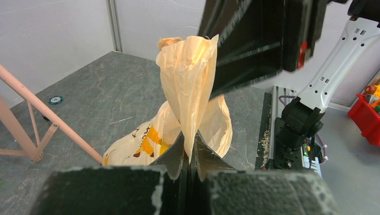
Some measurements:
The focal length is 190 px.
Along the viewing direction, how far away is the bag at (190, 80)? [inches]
3.5 in
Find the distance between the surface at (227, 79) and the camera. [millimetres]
140 mm
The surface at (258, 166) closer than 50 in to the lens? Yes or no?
yes
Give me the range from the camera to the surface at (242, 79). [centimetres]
14.5 cm
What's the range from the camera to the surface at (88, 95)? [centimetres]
63.2 cm
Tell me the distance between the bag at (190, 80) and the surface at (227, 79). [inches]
2.3 in
